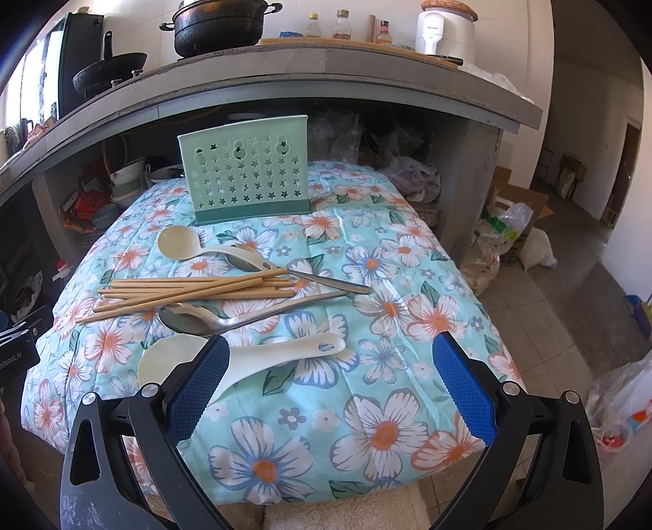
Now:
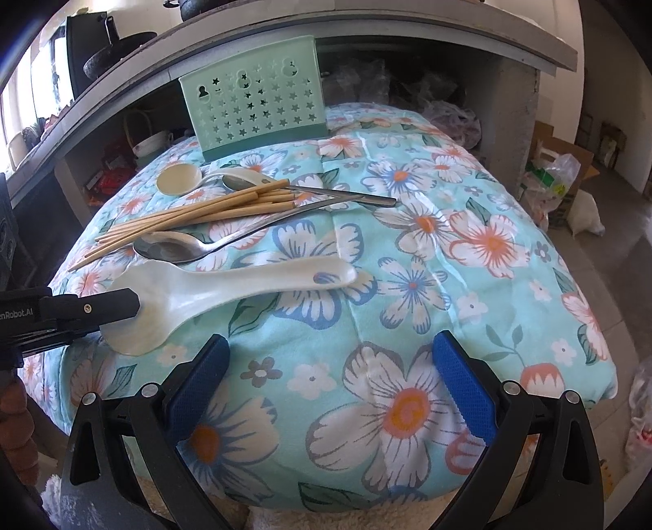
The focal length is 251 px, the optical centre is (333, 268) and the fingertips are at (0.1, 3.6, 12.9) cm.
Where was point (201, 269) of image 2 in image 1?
[231, 345]
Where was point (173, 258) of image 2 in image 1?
[196, 330]
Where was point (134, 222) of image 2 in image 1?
[140, 282]
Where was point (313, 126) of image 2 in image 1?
[298, 202]
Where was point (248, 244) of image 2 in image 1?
[267, 329]
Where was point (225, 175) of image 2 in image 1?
[228, 253]
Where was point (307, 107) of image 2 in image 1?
[294, 183]
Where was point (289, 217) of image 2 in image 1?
[293, 306]
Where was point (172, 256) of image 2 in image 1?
[194, 327]
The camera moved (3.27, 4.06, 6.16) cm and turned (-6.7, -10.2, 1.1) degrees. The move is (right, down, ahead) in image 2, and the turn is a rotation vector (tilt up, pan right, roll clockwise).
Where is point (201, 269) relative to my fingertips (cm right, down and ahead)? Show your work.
Match in image 1: (231, 345)
Lens distortion: large, but it has little effect on this depth
Corrected for the turn = (231, 345) rotated by (6.7, 10.2, -1.1) degrees = (283, 312)
Parallax in x = 283 - 201 = 82 px
Pixels from centre = 283 - 333 = -50 px
Depth = (focal length * move right - pixels from centre * move ahead) / parallax = (251 * 3.27 - (-50) * 6.16) / 82 = (820.77 - (-308)) / 82 = 1128.77 / 82 = 13.8 cm
Right of the camera: about -8.1 cm
Down from the camera: about 0.1 cm
Offset = (right, down, depth) - fingertips = (-8.1, 0.1, 13.8) - (0.1, 3.6, 12.9) = (-8.2, -3.5, 0.9) cm
Between the fingers? no
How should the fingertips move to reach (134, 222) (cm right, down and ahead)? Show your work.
Match in image 1: (140, 282)
Lens distortion: too large to triangulate
Estimated depth: about 20.1 cm
Right of the camera: about -21.0 cm
Down from the camera: about -4.8 cm
Offset = (right, down, depth) - fingertips = (-21.0, -4.8, 20.1) - (0.1, 3.6, 12.9) = (-21.1, -8.4, 7.2) cm
Between the fingers? no
